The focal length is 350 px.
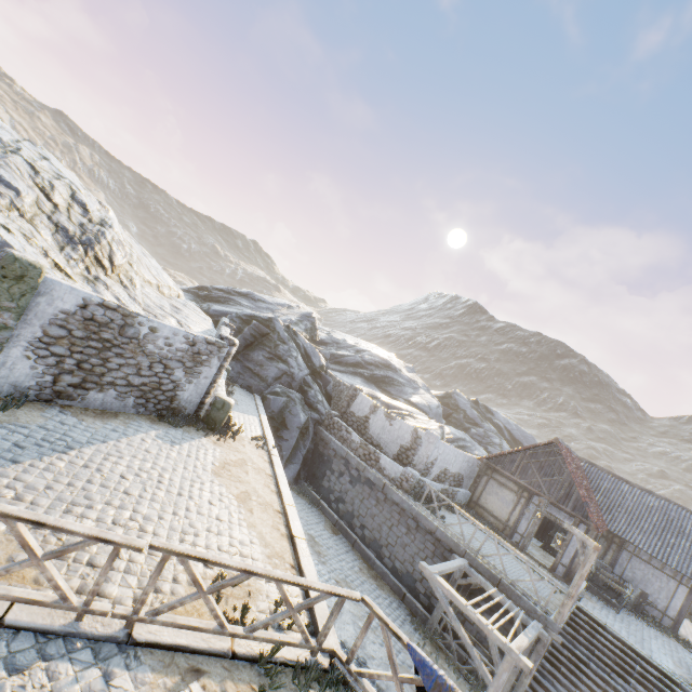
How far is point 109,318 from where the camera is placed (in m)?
9.12

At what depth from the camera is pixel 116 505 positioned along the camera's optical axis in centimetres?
667

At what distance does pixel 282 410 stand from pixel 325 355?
36.9 ft

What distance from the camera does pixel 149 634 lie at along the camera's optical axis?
4.69 metres

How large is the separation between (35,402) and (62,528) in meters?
6.14

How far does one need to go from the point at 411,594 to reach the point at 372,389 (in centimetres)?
1579

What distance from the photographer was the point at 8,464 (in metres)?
6.28

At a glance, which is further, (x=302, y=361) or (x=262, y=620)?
(x=302, y=361)

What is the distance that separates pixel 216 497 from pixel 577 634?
15258mm

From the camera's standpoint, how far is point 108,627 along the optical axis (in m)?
4.51

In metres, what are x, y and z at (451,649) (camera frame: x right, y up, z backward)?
(3.86, -11.09, -12.66)

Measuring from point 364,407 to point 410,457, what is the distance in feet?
14.0

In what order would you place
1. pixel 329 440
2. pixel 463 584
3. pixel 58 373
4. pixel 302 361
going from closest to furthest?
pixel 58 373 < pixel 463 584 < pixel 329 440 < pixel 302 361

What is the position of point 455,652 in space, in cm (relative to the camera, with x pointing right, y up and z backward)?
(397, -1110, -1253)

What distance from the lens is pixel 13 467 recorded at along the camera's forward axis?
627 centimetres

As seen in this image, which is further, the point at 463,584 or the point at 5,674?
the point at 463,584

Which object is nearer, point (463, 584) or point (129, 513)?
point (129, 513)

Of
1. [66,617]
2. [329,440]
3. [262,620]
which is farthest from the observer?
[329,440]

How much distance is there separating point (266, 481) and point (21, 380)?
22.2 ft

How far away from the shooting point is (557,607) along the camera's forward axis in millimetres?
13141

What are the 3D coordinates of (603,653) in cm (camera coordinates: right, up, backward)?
(967, -1154, -1298)

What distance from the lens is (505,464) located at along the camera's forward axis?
63.9ft

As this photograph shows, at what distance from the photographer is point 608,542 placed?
19891 millimetres
